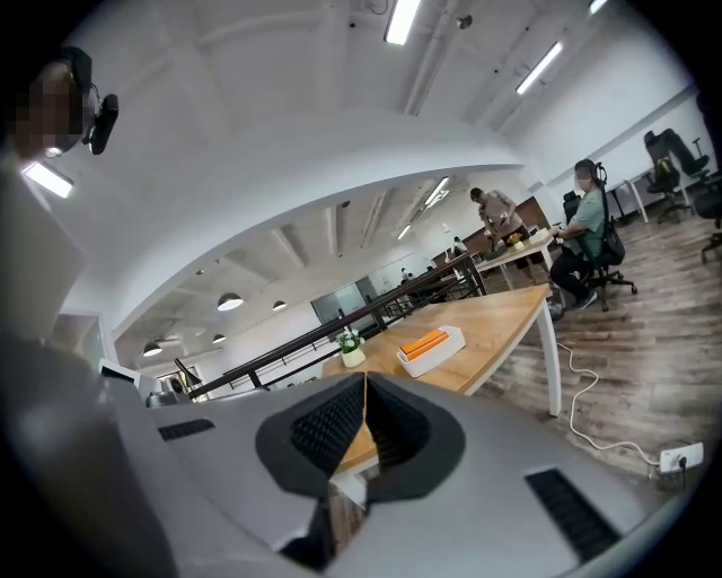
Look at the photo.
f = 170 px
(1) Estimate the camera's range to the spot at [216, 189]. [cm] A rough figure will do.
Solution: 145 cm.
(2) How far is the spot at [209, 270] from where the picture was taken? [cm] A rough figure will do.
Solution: 355 cm.
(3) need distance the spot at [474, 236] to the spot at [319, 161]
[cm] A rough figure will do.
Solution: 522 cm.
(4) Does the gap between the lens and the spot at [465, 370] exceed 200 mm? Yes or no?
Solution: Yes.
